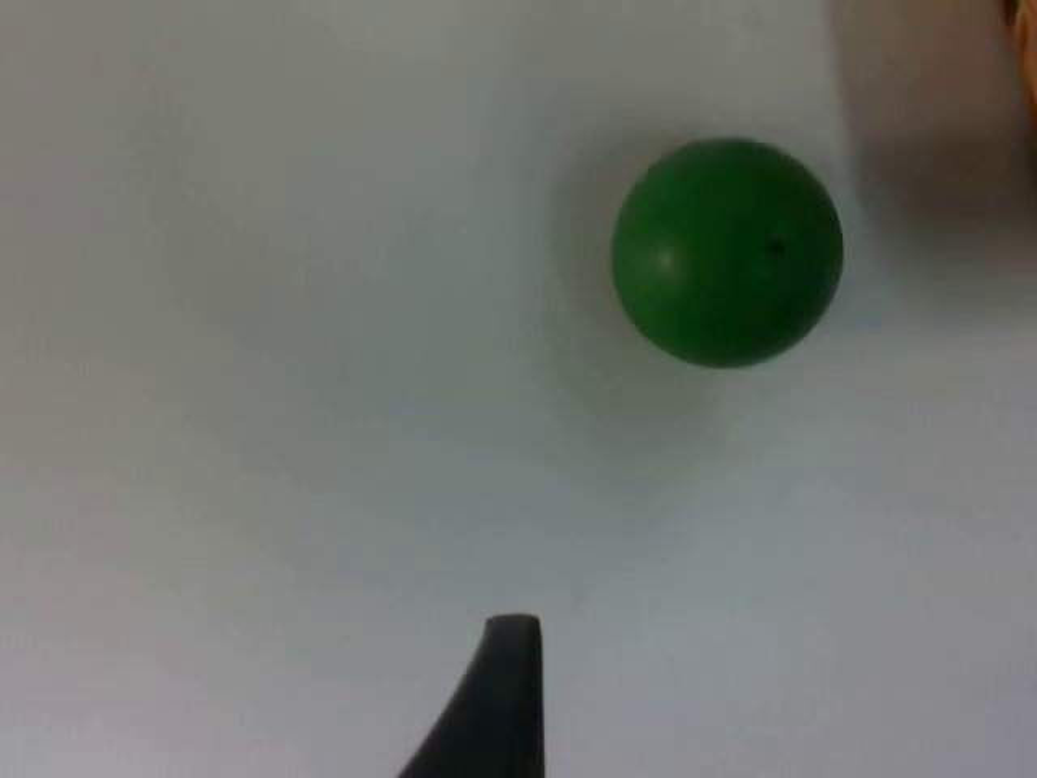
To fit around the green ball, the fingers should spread 1.7 inches.
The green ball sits 7.0 inches from the camera.
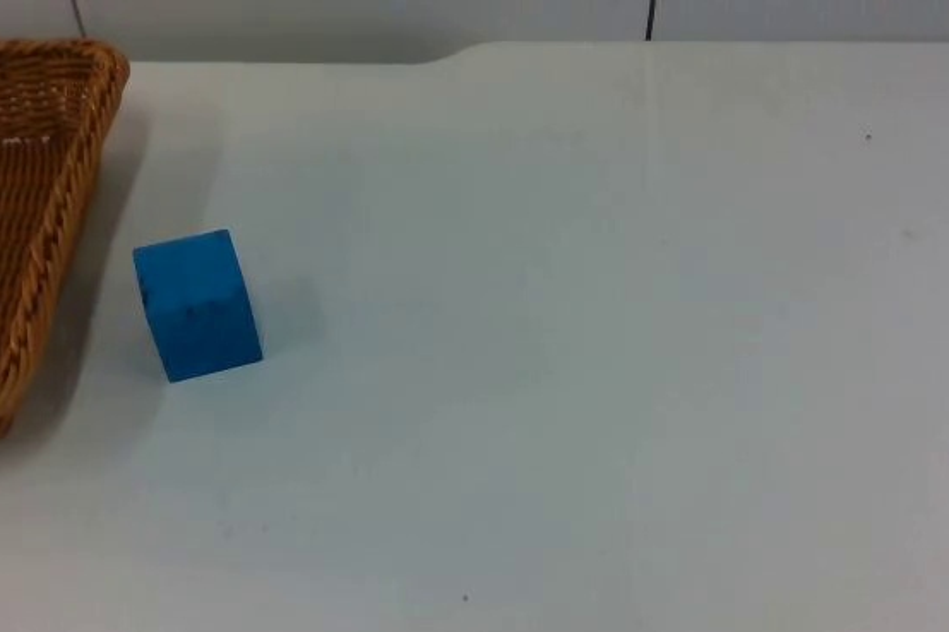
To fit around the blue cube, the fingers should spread 1.9 inches.
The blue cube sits 19.7 inches from the camera.
